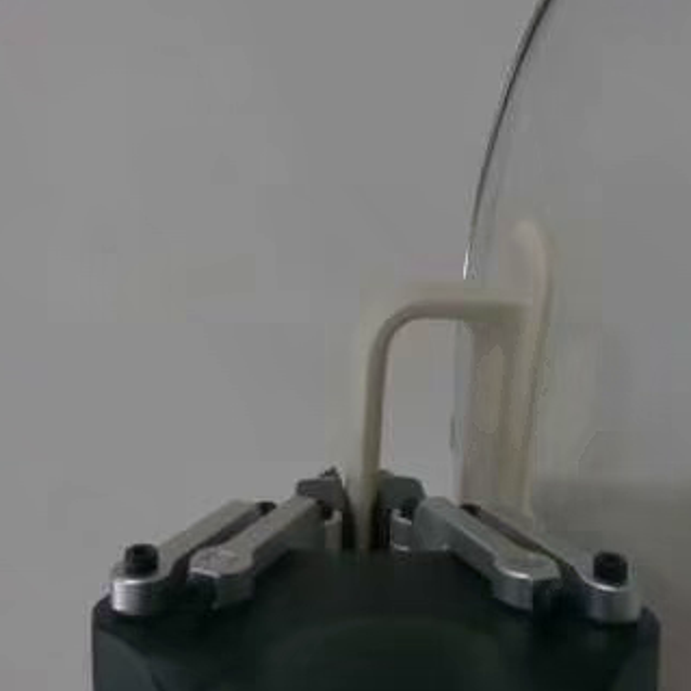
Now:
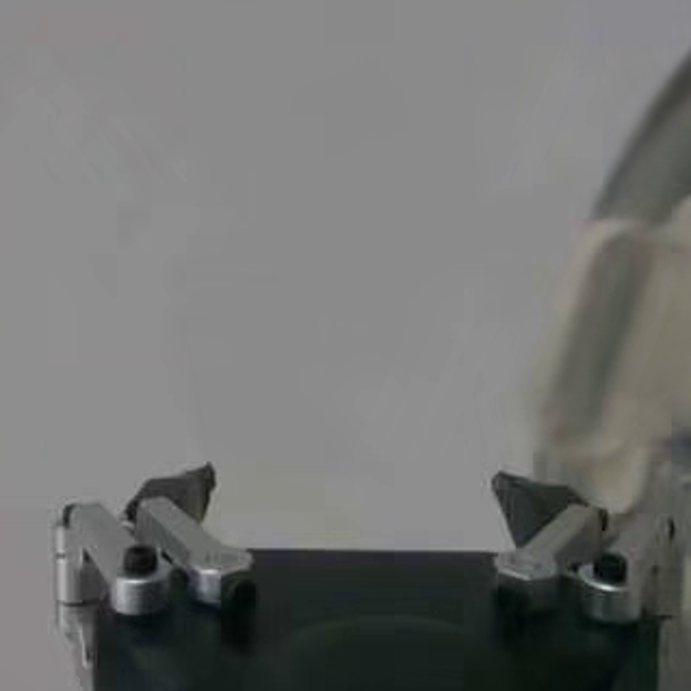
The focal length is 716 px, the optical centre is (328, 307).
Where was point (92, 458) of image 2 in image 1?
[170, 177]
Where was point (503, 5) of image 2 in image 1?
out of view
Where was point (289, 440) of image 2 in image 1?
[376, 94]
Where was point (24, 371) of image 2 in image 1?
[68, 99]
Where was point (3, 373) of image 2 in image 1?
[48, 109]
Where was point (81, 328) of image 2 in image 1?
[106, 28]
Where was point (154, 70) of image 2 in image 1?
out of view
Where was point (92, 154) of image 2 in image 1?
out of view
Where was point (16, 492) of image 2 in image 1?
[110, 235]
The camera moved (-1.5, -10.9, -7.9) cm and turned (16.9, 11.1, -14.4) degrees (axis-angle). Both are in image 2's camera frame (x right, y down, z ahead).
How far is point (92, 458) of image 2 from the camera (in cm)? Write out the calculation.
In image 1: (170, 177)
Lens distortion: small
Without the rotation = (170, 177) rotated by (-16.9, -11.1, 14.4) degrees = (34, 332)
Disparity in y = 332 - 458 = -126 px
Pixels from centre = 332 - 307 = 25 px
Depth = (focal length · move down - pixels from centre · move ahead) / disparity = (716 · (-10.9) - 25 · (-7.9)) / (-126) = (-7804.4 - (-197.5)) / (-126) = -7606.9 / (-126) = 60.4 cm
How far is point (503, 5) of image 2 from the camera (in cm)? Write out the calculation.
In image 1: out of view, so can't triangulate
Depth by eye ≈ 52.4 cm
